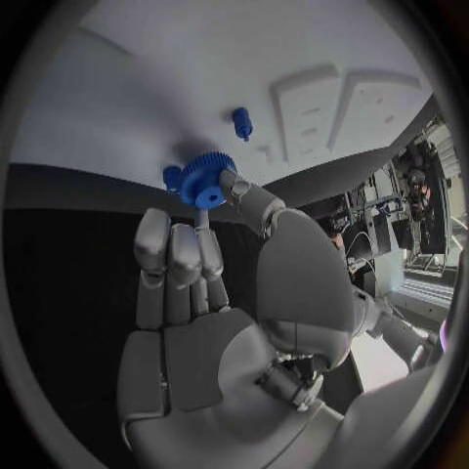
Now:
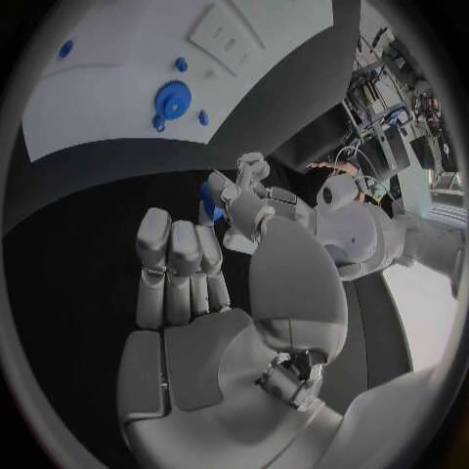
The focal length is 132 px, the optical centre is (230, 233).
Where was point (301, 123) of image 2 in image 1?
[308, 202]
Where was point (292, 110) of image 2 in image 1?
[308, 194]
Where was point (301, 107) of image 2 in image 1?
[316, 193]
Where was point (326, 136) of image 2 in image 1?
[320, 207]
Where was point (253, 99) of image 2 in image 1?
[284, 181]
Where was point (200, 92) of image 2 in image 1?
[241, 161]
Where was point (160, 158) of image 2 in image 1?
[159, 205]
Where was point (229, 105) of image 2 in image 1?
[260, 181]
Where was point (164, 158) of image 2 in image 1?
[164, 206]
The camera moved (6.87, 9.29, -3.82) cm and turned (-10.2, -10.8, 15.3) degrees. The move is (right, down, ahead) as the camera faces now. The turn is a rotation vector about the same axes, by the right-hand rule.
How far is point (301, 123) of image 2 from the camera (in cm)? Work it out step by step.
Match in image 1: (308, 202)
Lens distortion: too large to triangulate
Estimated depth: about 45.4 cm
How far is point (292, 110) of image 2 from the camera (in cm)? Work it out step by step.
Match in image 1: (308, 194)
Lens distortion: too large to triangulate
Estimated depth: about 34.6 cm
